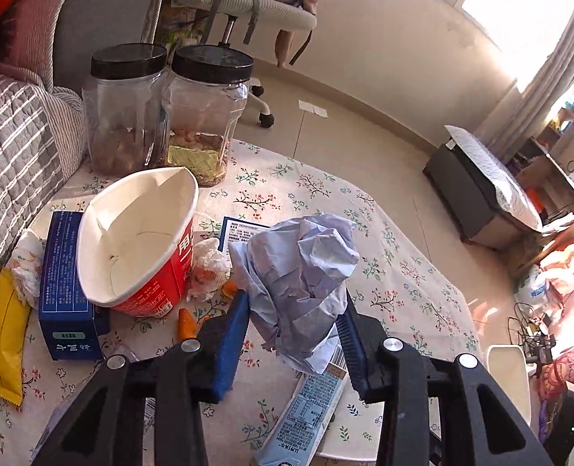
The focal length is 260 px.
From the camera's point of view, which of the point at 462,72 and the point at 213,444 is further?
the point at 462,72

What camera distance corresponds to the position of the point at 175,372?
0.061 metres

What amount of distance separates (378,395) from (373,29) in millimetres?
1703

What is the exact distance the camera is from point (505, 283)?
3.343ft

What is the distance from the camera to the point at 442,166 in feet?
3.949

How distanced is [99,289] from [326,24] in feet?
5.433

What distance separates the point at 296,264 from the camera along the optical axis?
0.108m

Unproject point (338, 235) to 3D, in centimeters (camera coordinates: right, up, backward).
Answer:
(2.2, -0.1, -10.6)

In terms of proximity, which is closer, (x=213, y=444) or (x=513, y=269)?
(x=213, y=444)

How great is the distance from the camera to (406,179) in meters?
1.188

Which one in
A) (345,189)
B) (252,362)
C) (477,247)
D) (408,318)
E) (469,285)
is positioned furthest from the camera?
(477,247)

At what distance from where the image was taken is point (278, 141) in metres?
0.951

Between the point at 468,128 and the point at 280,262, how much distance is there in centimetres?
201.7

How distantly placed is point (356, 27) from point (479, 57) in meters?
0.856

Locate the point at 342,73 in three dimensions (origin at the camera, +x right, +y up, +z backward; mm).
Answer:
(341, 1006, -1374)

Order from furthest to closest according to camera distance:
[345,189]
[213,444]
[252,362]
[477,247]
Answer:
1. [477,247]
2. [345,189]
3. [252,362]
4. [213,444]

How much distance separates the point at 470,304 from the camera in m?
0.792

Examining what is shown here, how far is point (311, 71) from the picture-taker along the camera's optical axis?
139.4 centimetres

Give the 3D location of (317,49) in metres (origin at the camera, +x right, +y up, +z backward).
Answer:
(0.179, 1.120, -1.277)

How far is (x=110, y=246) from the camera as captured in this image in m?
0.195

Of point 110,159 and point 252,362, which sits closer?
point 252,362

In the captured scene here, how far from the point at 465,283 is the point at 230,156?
3.298ft

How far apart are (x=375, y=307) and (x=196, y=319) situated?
208 millimetres
